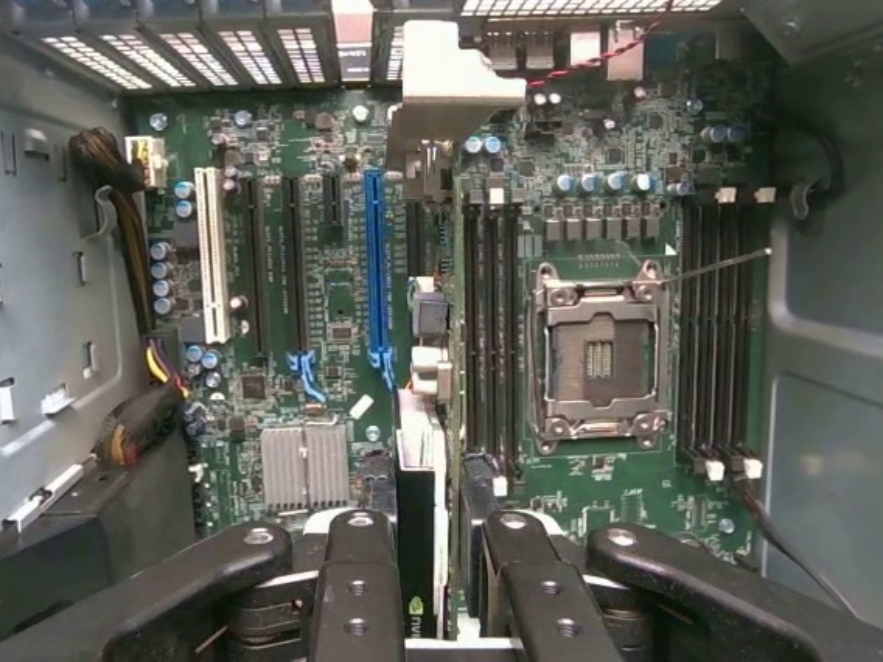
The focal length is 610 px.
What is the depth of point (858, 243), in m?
0.269
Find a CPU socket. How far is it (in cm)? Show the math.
Position in the image: (596, 344)
Endpoints: (596, 281), (599, 438)
Size in pixels = √((599 - 596)² + (438 - 281)²) = 157 px
Real size ≈ 8.4 cm
Distance from the camera = focal length · real size / size in pixels = 610 · 8.4 / 157 = 32.6 cm
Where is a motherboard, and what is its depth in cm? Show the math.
Position in the image: (579, 230)
Endpoints: (153, 276), (762, 301)
Size in pixels = √((762 - 153)² + (301 - 276)²) = 610 px
Real size ≈ 31.8 cm
Distance from the camera = focal length · real size / size in pixels = 610 · 31.8 / 610 = 31.8 cm
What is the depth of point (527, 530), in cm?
10.7
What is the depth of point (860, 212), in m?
0.267
